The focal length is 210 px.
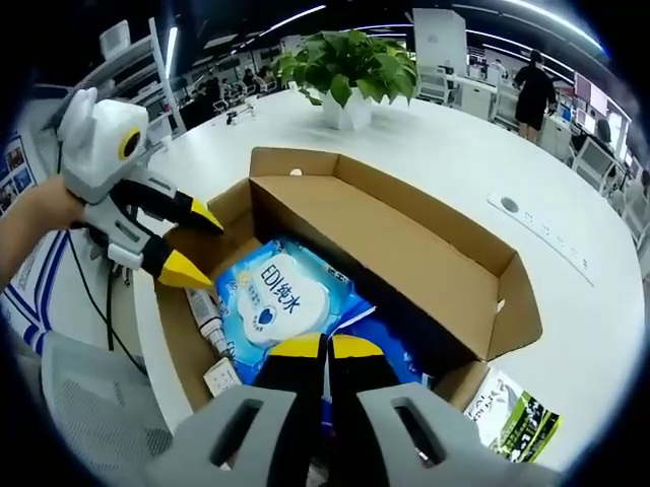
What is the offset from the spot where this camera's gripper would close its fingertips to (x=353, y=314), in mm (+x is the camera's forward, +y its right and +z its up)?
(5, 7, 7)

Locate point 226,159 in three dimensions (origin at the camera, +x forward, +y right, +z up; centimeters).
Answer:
(53.2, -28.1, 22.8)

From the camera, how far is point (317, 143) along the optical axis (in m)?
0.498

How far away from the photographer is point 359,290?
159mm

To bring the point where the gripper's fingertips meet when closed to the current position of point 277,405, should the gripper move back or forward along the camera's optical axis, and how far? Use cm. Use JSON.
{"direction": "back", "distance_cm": 7.9}

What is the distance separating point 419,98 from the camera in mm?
2462

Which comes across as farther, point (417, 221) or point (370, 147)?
point (370, 147)

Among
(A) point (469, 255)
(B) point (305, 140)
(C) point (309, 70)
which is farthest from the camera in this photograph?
(B) point (305, 140)

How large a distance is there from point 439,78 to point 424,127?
2.759 metres

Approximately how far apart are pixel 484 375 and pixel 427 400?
0.070m

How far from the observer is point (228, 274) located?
220 mm

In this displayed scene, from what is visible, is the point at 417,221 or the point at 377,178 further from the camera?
the point at 377,178

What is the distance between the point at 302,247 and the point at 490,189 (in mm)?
365

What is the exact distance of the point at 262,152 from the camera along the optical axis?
9.61 inches

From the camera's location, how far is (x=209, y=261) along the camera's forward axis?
0.257m

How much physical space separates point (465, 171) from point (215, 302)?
480 millimetres

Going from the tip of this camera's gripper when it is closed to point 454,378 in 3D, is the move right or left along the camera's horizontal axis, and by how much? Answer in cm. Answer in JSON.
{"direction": "right", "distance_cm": 6.7}

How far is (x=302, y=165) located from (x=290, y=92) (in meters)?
1.365

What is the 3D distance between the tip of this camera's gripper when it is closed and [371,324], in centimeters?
3.0

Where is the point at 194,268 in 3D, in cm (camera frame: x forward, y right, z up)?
(15.4, -11.0, -2.4)

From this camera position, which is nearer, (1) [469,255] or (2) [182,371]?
(2) [182,371]

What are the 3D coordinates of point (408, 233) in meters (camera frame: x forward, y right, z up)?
(0.215, 0.088, 0.006)

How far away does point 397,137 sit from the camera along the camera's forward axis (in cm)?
47.6

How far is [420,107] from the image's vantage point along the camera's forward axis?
681 millimetres

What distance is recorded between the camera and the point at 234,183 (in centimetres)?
42.8

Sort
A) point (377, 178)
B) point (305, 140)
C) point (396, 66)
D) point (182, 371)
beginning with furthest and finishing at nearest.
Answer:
1. point (305, 140)
2. point (396, 66)
3. point (377, 178)
4. point (182, 371)

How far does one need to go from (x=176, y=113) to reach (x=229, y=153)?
159.1 centimetres
